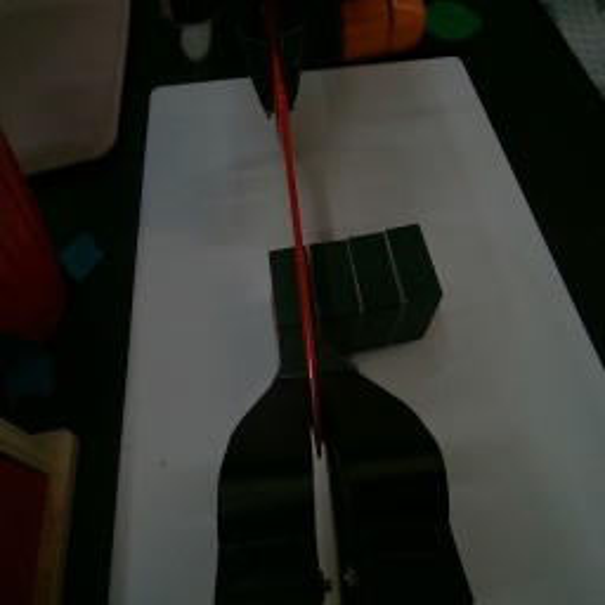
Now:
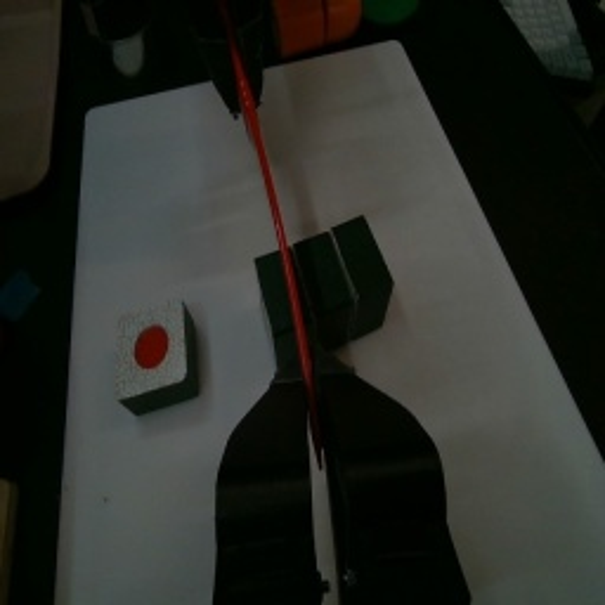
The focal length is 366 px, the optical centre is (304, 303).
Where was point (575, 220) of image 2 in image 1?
out of view
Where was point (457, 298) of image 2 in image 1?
[512, 313]
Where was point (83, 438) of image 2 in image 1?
[141, 399]
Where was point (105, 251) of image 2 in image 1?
[166, 224]
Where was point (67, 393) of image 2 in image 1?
[126, 354]
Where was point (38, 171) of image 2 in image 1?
[106, 141]
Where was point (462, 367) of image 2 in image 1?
[516, 380]
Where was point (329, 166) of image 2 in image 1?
[387, 169]
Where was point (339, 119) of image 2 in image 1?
[397, 125]
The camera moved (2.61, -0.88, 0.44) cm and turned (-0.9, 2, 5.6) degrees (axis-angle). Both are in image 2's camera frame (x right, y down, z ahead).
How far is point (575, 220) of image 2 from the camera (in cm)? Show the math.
Same point in image 1: out of view, so can't triangulate
Depth by eye ≈ 24.3 cm
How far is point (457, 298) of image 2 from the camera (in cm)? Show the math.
Same point in image 1: (512, 313)
Lens distortion: small
With the camera's turn undone = (512, 313) rotated by (0.9, -2, -5.6) degrees = (495, 288)
Shift in x = 495 − 457 = 38 px
Pixels from centre = 495 − 304 = 191 px
Depth = (focal length × move right − pixels from centre × move ahead) / shift = (366 × 2.61 − 191 × 0.44) / 38 = (955.26 − 84.04) / 38 = 871.22 / 38 = 22.9 cm
